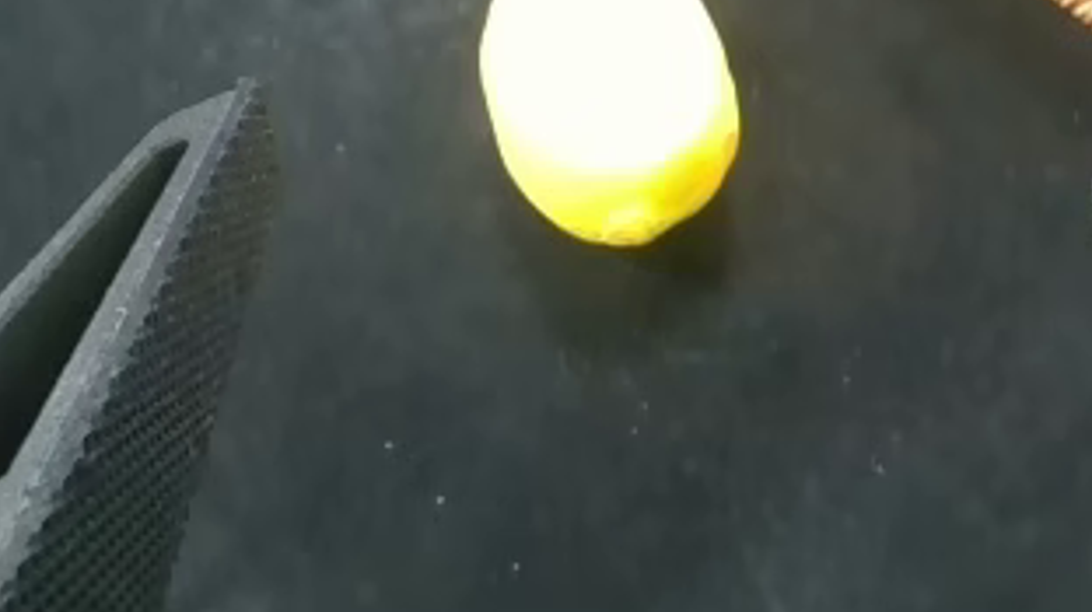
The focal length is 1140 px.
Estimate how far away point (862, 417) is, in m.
0.286
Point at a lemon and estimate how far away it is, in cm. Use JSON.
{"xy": [614, 106], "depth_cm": 26.5}
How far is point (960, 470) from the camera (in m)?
0.280
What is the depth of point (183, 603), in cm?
27.0
